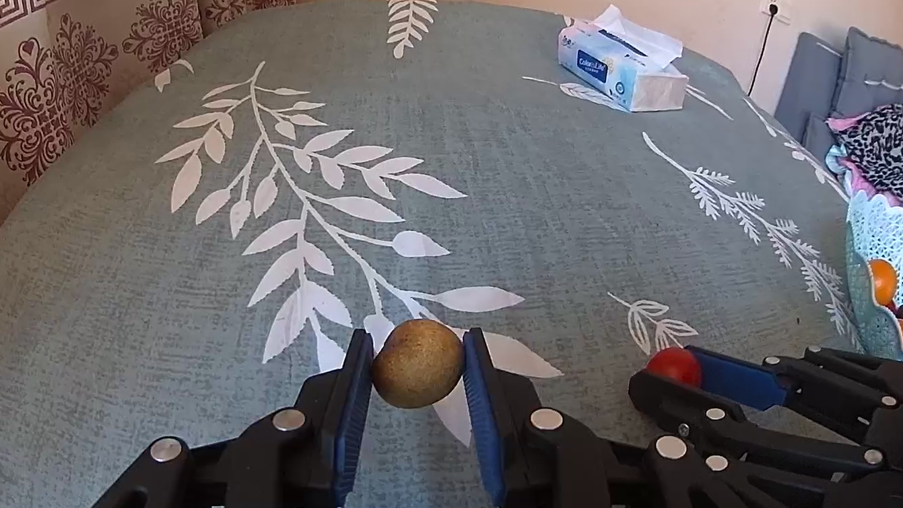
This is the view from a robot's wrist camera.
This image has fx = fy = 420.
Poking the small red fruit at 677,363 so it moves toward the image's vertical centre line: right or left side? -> Right
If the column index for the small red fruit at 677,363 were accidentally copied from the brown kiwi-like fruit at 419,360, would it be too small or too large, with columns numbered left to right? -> Too small
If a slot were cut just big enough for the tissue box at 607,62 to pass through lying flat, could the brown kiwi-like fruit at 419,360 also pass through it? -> Yes
